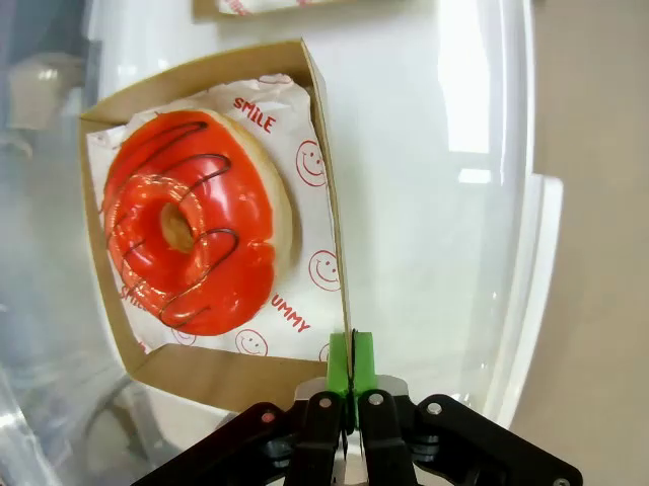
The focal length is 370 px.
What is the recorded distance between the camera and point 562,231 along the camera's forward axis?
6.82 inches

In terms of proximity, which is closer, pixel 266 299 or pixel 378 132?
pixel 266 299

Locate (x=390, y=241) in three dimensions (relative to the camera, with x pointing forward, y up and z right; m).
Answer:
(0.198, 0.004, 0.036)

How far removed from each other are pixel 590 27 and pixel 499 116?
87 mm

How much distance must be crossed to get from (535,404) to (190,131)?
25.1 cm

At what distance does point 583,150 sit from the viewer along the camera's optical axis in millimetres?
158

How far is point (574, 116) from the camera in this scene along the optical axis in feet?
0.511

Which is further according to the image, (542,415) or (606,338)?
(542,415)

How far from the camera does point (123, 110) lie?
0.511 ft

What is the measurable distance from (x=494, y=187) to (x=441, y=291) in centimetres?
6.3

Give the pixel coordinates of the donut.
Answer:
(194, 238)

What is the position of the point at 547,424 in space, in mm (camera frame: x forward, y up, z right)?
(200, -122, 153)

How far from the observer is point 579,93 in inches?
5.95

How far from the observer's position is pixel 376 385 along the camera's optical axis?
110 mm

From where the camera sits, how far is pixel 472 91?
0.163m

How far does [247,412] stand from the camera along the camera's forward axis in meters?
0.096

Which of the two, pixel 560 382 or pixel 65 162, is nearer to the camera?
pixel 560 382

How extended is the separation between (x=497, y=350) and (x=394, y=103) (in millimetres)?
143
